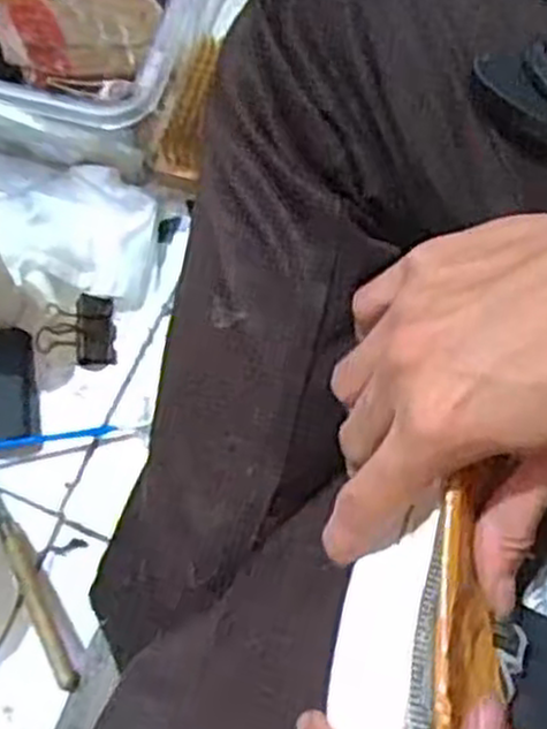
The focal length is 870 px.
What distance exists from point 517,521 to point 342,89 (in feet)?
0.629

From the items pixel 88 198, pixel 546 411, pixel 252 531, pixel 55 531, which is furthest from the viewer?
pixel 88 198

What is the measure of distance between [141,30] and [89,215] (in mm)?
121

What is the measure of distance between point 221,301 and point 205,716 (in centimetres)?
17.0

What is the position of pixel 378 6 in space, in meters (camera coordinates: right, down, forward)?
(0.045, -0.155, 0.365)

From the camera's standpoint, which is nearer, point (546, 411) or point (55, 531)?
point (546, 411)

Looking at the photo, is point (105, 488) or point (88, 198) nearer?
point (105, 488)

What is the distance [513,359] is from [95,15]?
370 mm

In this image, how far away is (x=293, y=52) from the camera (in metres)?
0.366

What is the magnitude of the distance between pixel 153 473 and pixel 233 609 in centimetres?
8.3

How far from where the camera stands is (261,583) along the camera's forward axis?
375 mm

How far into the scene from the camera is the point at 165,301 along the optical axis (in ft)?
1.758

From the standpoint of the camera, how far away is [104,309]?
52.4 centimetres

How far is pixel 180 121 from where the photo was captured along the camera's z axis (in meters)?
0.529

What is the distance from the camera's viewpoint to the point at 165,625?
37.7 centimetres

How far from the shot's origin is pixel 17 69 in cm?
47.3

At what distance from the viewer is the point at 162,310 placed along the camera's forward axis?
1.752ft

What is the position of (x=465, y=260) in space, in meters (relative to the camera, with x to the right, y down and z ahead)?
(0.065, -0.035, 0.289)

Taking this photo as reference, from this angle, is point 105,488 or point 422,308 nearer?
point 422,308

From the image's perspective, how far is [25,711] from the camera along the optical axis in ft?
1.537

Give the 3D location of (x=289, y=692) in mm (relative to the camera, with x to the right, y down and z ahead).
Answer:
(7, 125, 348)

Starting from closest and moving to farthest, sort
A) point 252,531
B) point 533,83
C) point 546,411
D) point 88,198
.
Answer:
point 546,411
point 533,83
point 252,531
point 88,198

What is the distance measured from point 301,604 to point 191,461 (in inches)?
3.28
